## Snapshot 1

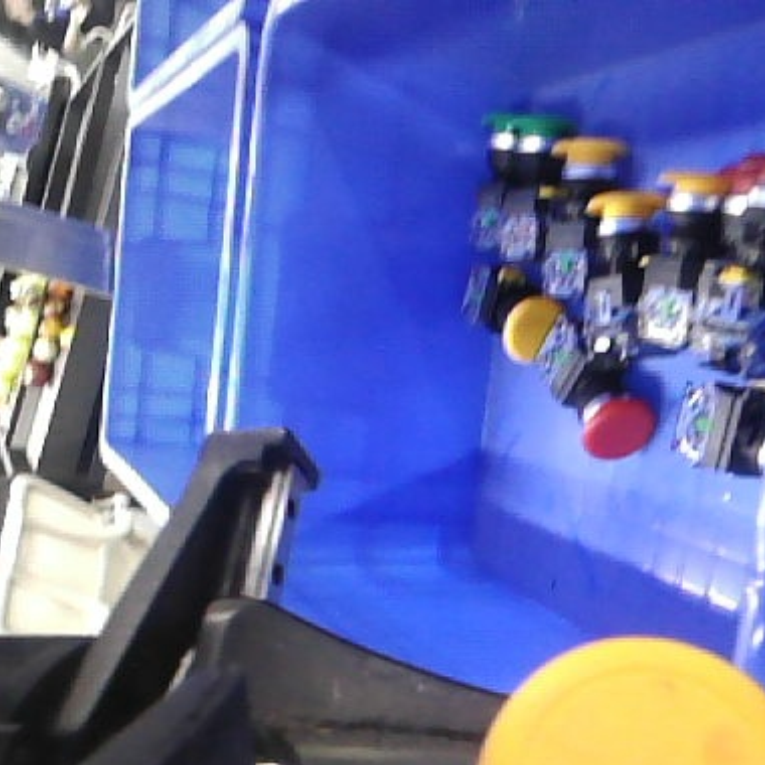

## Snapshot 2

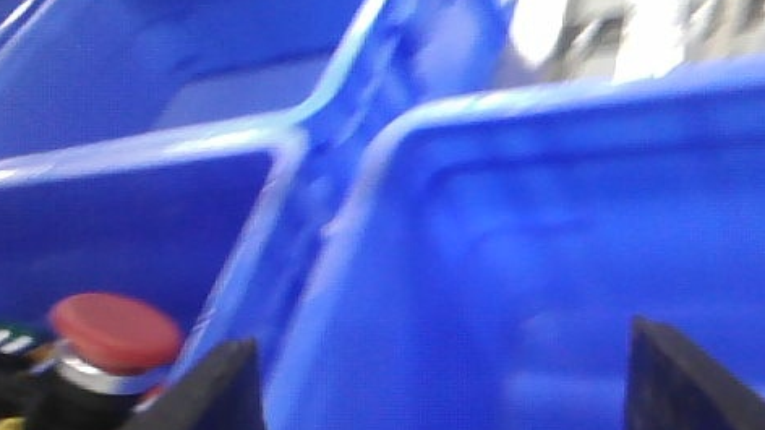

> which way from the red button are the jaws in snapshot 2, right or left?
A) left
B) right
B
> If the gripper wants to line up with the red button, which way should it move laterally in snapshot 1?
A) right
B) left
A
